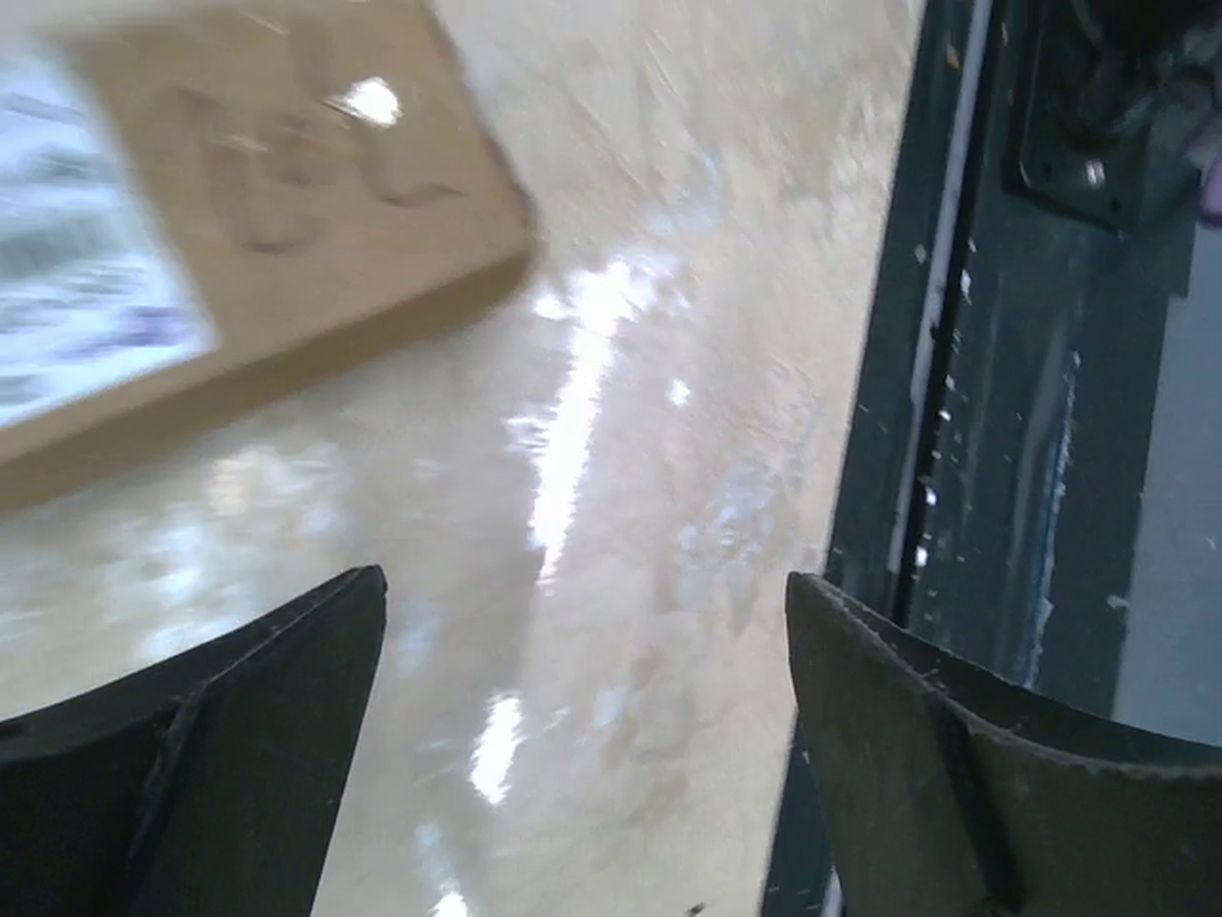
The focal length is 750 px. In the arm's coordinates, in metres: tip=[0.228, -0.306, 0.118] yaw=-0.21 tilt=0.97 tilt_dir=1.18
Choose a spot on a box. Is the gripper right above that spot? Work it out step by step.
Box: pixel (256, 195)
Going straight down, the gripper lands at: (515, 570)
Offset right in the image ~ -0.066 m
Offset up in the image ~ 0.079 m
Image right, in the arm's axes = (cos(yaw), sin(yaw)) = (cos(-0.21), sin(-0.21)) = (0.978, -0.208)
Image up, in the arm's axes = (-sin(yaw), cos(yaw)) = (0.208, 0.978)
Move = offset right * image right + offset up * image up = -0.066 * (0.978, -0.208) + 0.079 * (0.208, 0.978) = (-0.048, 0.091) m
Goal = tip + move = (0.228, -0.306) + (-0.048, 0.091) = (0.180, -0.215) m
Length of the move = sqrt((-0.048)**2 + 0.091**2) = 0.103 m
Lined up (within 0.02 m)? 0.103 >= 0.02, so no
